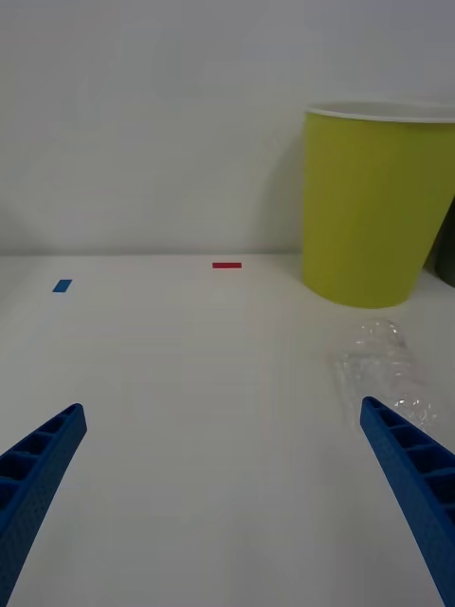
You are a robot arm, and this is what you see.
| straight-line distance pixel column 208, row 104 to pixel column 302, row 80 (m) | 0.13 |
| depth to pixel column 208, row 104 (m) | 0.52 |
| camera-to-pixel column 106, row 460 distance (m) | 0.31 |
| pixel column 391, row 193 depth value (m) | 0.40 |
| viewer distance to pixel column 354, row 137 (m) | 0.38 |
